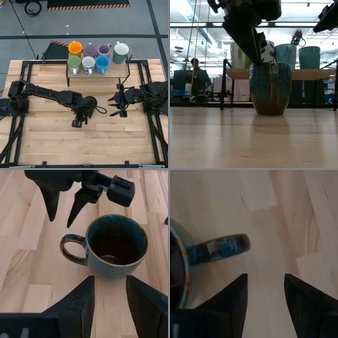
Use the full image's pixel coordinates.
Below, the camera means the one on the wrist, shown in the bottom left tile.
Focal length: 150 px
the spot at (25, 252) camera distance (meters) ... 0.346
real distance the spot at (25, 252) to the spot at (118, 307) (meters) ... 0.230
deeper of the spot at (40, 228) and the spot at (154, 302) ... spot at (40, 228)
the spot at (10, 300) depth value (meters) ... 0.292
the spot at (90, 287) depth (meters) ... 0.083
